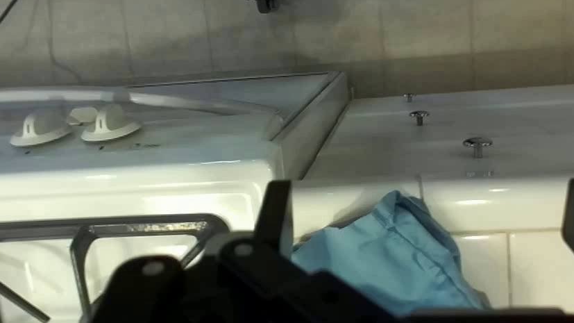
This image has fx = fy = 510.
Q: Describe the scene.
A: A white stove with knobs and a dark metal grate sits beside a white tiled counter. A blue fabric item lies at the counter's edge, and a few small metal pieces stand on the white surface behind it. Dark gripper parts show at the bottom of the view.
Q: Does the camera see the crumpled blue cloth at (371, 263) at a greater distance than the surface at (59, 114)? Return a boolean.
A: false
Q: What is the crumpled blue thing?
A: It is a piece of cloth.
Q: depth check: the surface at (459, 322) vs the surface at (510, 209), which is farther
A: surface at (510, 209)
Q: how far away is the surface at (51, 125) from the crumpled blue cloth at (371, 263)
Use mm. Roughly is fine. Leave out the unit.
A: 349
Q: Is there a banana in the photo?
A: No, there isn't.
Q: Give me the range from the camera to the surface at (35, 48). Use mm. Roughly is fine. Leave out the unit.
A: 1620
